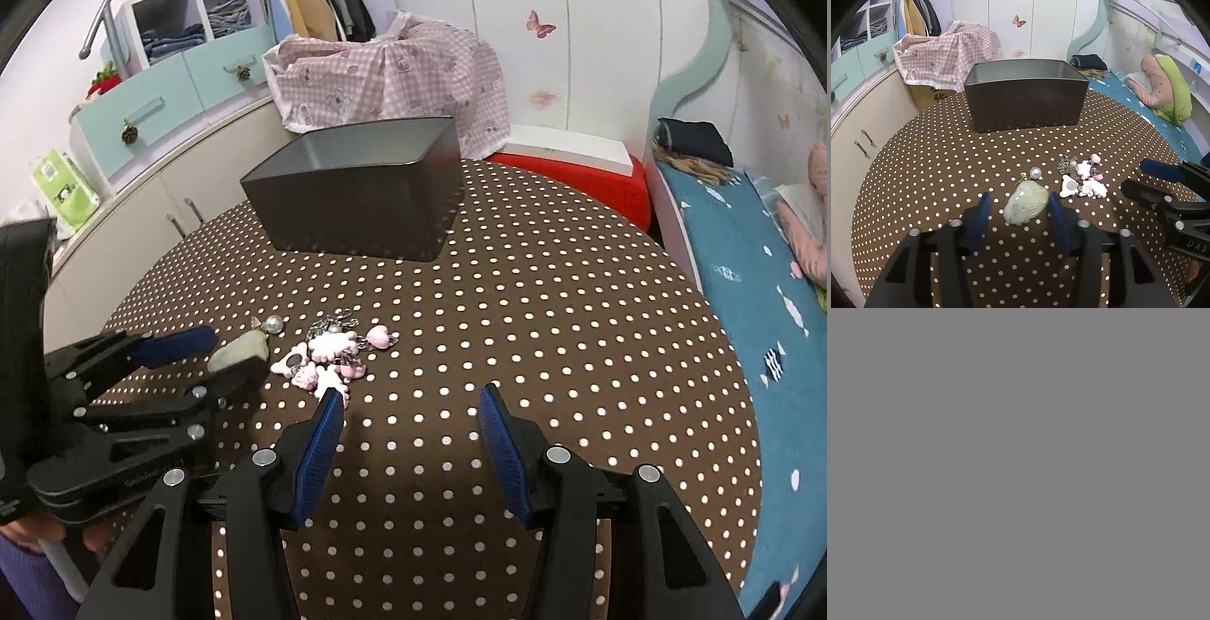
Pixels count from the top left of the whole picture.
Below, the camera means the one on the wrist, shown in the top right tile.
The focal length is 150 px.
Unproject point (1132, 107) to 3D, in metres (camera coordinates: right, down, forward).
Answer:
(0.834, -0.380, 0.811)

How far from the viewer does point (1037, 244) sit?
0.342 feet

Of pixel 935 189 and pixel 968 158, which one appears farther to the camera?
pixel 968 158

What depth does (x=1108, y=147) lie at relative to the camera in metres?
0.170

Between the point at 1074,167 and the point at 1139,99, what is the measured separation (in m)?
1.403

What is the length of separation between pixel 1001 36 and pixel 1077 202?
152.4 cm

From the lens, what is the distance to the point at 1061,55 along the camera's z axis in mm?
1199

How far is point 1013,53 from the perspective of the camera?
118.2cm

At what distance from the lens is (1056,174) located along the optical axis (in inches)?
5.76

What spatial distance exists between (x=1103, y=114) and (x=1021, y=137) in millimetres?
158

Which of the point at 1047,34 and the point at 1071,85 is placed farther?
the point at 1047,34

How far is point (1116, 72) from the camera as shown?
1.197m

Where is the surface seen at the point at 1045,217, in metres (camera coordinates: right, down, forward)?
(0.021, 0.051, 0.119)

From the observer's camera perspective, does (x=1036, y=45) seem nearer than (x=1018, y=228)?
No

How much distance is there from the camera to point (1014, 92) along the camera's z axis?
145mm

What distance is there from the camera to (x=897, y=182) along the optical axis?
135 millimetres

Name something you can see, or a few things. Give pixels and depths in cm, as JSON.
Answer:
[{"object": "dark metal box", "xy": [1025, 94], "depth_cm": 14.9}, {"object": "pale green jade pendant", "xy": [1025, 206], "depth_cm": 11.2}, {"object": "pearl", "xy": [1035, 172], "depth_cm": 13.7}, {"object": "pink checked cloth", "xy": [949, 64], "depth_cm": 57.0}, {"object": "brown polka-dot table", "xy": [926, 166], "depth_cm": 15.2}]

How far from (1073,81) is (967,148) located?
0.145m
